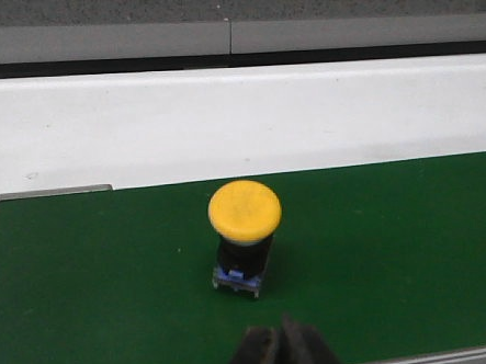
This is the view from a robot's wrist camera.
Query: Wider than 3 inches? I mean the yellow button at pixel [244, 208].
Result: no
